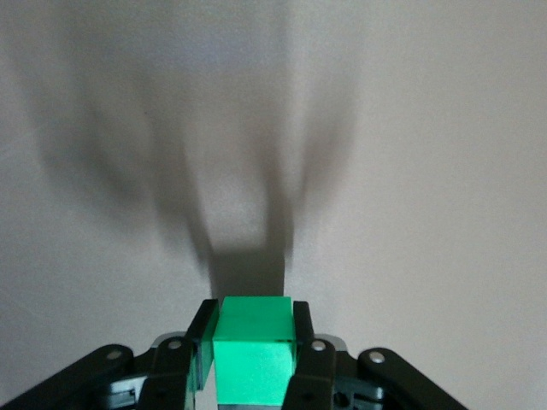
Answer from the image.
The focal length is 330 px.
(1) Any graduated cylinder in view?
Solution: nope
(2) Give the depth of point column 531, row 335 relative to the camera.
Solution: 20.6 centimeters
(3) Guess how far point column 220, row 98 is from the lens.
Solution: 13.4 centimeters
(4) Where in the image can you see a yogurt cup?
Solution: I'd need a view that shows the yogurt cup, and this one doesn't.
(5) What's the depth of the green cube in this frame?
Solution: 13.0 centimeters
